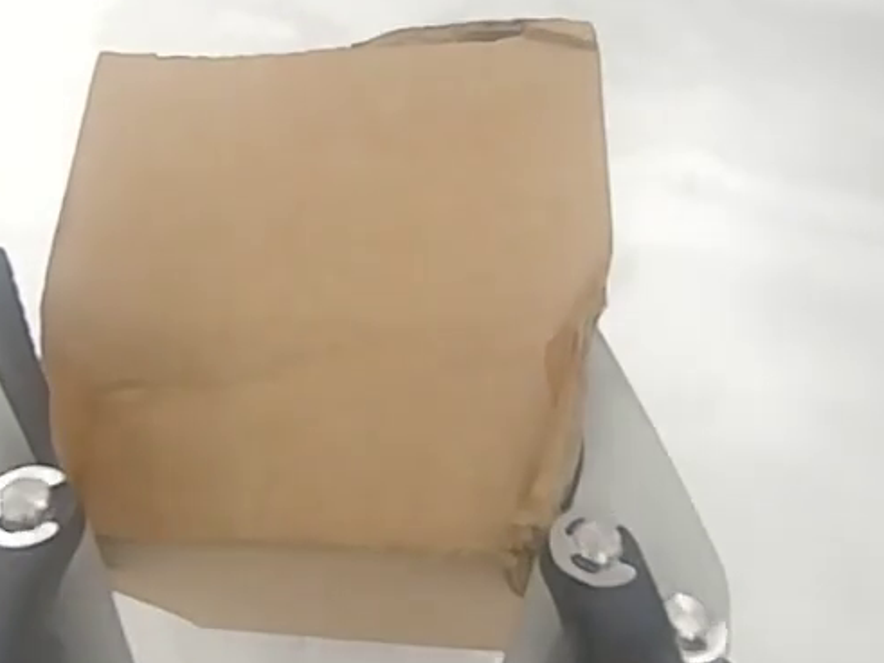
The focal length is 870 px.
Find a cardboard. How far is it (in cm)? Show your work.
Position in the image: (323, 303)
Edges: (44, 304), (589, 339)
Span in pixels = √((589 - 44)² + (339 - 304)²) = 546 px
Actual span ≈ 6.9 cm
Distance = focal length · actual span / span in pixels = 870 · 6.9 / 546 = 11.0 cm
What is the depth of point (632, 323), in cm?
27.6
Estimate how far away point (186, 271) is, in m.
0.110
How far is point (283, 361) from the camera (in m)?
0.104
